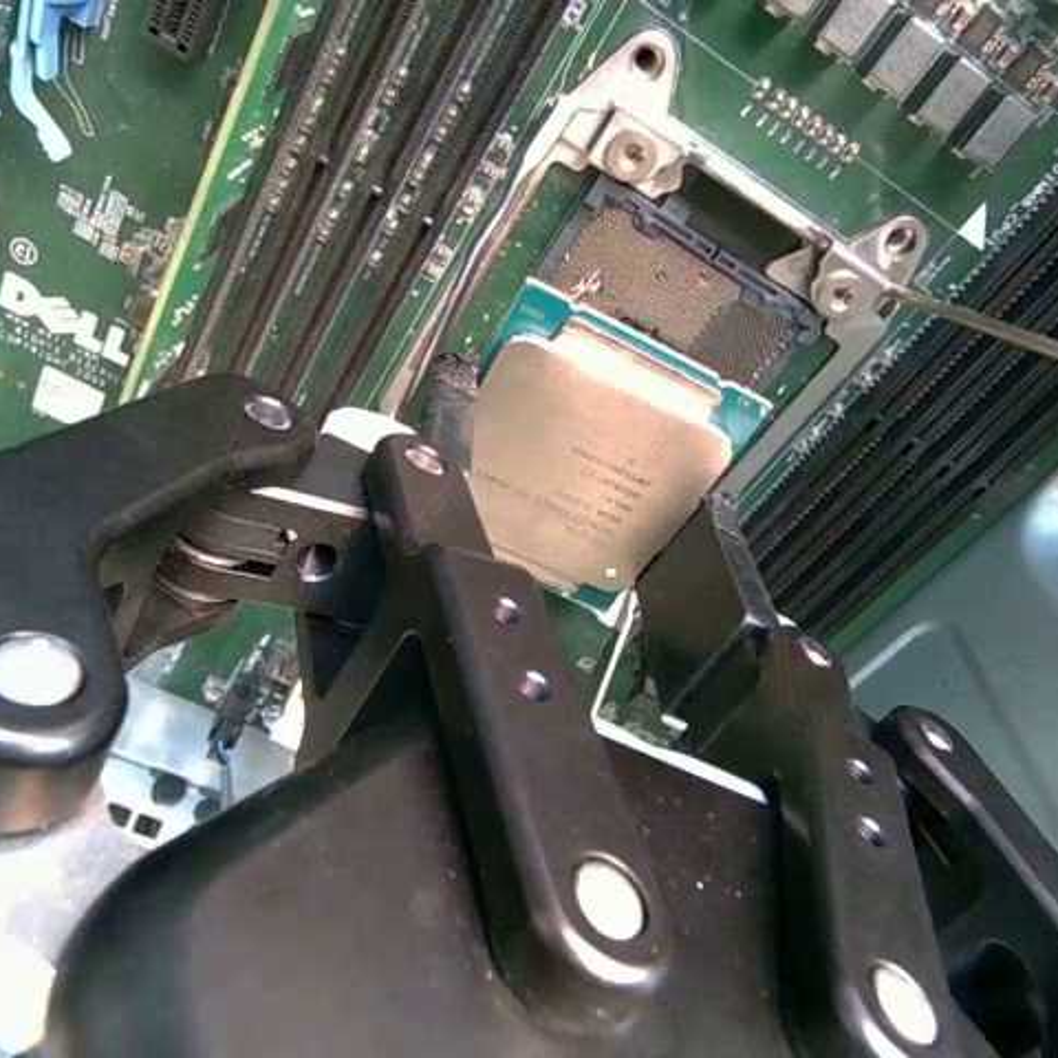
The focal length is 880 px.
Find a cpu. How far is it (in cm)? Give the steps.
Location: (605, 444)
Edges: (479, 396), (693, 510)
Span in the image = √((693 - 479)² + (510 - 396)²) = 242 px
Physical span ≈ 4.2 cm
Distance from the camera = focal length · physical span / span in the image = 880 · 4.2 / 242 = 15.3 cm
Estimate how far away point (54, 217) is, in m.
0.160
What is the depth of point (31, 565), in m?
0.067
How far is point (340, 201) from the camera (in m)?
0.153
